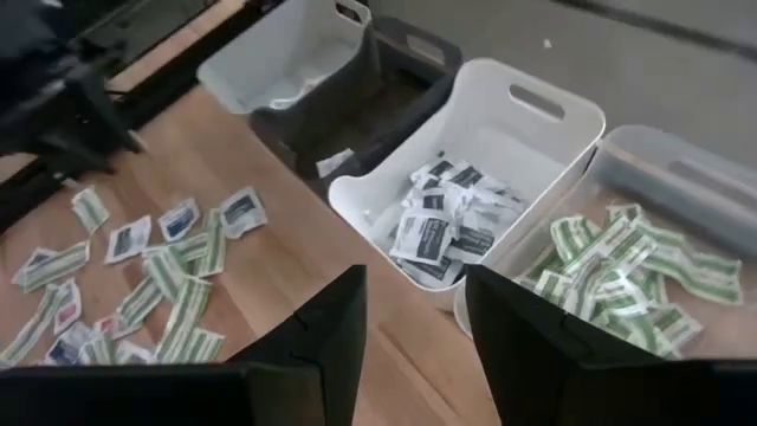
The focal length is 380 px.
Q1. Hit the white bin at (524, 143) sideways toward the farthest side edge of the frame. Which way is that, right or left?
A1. left

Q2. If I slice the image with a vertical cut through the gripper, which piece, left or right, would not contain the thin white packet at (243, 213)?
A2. right

